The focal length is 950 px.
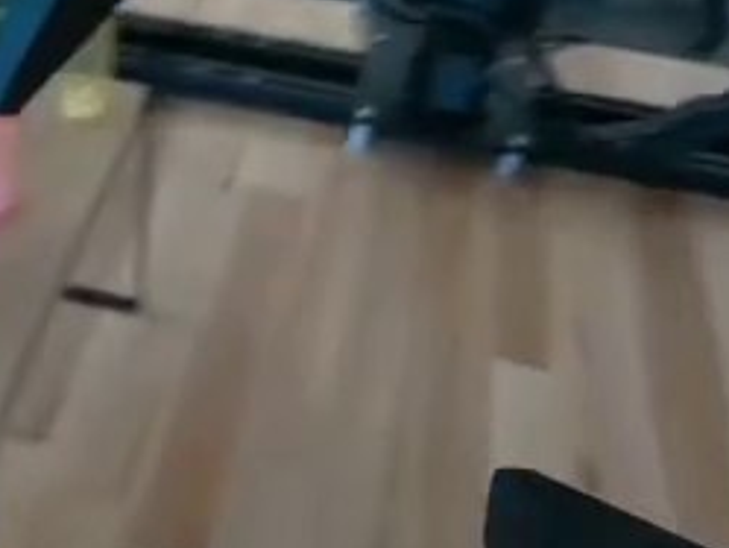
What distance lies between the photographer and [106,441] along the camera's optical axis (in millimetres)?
467

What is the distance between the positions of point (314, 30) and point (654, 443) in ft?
1.390

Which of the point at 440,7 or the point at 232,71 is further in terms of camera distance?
the point at 232,71

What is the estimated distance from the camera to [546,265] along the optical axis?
635 millimetres

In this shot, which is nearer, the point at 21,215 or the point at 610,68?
the point at 21,215

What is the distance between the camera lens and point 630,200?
700mm

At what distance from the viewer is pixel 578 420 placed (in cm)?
54.3

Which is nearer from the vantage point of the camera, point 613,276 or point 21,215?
point 21,215

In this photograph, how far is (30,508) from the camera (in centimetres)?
43.0

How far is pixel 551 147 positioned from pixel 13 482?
43.9 cm

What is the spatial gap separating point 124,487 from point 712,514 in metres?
0.299

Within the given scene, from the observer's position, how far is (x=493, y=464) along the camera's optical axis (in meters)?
0.509

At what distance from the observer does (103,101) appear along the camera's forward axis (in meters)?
0.423

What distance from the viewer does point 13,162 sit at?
365 mm

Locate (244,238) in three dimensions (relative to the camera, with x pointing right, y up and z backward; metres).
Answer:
(-0.077, 0.022, -0.600)

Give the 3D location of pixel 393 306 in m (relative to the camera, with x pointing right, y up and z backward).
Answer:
(0.015, -0.020, -0.581)

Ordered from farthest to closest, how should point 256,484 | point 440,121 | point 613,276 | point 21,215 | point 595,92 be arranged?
point 595,92 → point 440,121 → point 613,276 → point 256,484 → point 21,215

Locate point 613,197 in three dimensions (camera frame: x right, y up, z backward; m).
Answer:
(0.164, 0.050, -0.700)

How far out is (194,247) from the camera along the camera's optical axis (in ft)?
1.919

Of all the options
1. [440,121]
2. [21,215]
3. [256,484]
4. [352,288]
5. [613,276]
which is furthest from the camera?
[440,121]

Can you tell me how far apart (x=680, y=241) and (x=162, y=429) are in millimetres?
377

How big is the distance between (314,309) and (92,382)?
0.141 m

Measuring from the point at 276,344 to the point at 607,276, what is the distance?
22.4 cm
